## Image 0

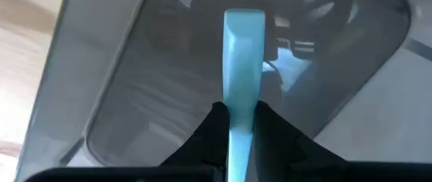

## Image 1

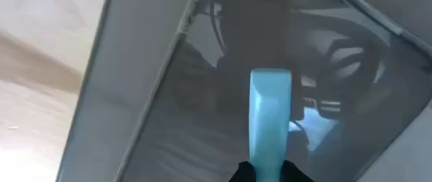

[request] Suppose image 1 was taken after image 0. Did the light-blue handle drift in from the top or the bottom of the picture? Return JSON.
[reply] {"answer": "the top"}
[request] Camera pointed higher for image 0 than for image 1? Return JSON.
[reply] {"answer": "no"}
